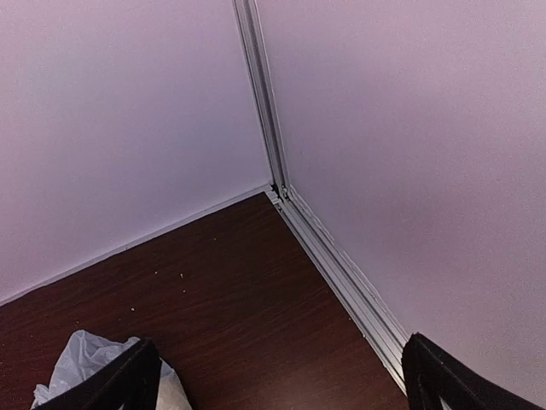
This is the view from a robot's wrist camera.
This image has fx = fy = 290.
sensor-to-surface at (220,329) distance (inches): 16.0
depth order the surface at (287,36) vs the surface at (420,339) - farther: surface at (287,36)
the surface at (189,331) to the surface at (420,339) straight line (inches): 16.0
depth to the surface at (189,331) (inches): 16.1
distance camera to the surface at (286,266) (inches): 18.8
